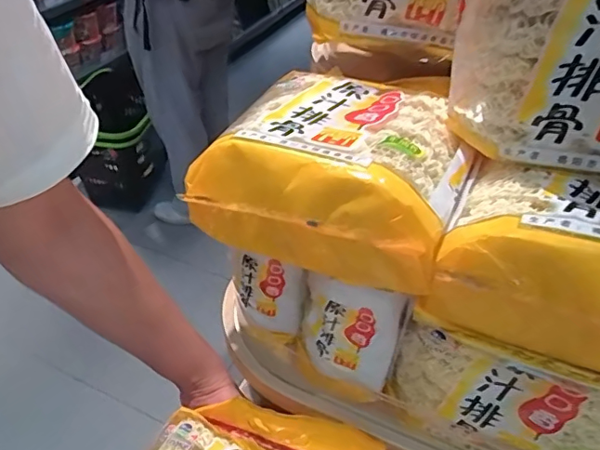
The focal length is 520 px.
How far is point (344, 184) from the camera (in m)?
0.370
